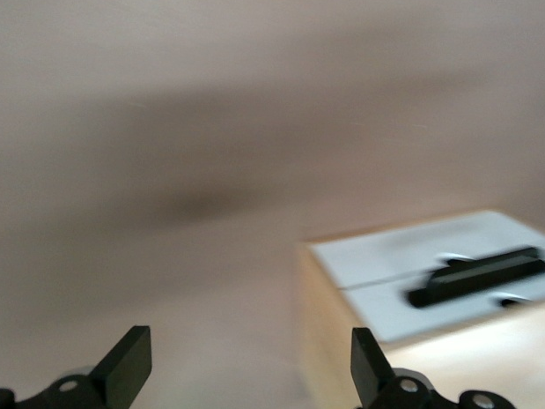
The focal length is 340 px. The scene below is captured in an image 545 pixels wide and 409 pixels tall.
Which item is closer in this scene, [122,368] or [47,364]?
[122,368]

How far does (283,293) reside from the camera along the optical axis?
0.517 m

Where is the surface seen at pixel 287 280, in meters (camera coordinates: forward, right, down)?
(0.509, 0.022, 0.114)

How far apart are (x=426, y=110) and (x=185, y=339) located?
46.6 centimetres

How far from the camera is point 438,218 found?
538 millimetres

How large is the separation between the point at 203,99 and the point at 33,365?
0.410 m

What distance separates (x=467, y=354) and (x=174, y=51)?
1.401ft

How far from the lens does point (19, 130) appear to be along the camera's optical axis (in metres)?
0.330

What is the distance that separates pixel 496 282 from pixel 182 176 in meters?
0.381

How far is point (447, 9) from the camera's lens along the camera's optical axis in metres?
0.400

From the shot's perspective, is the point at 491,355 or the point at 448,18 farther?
the point at 448,18

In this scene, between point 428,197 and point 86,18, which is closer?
point 86,18

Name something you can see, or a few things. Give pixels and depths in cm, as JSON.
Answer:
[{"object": "white panel", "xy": [386, 259], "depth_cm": 44.9}]

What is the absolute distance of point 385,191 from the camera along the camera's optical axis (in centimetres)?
48.8

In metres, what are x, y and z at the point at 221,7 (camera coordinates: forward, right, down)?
(0.335, -0.050, -0.194)

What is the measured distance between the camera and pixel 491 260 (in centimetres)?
39.2

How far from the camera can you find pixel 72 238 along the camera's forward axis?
38.9cm

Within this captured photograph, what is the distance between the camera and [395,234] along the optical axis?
0.504 meters
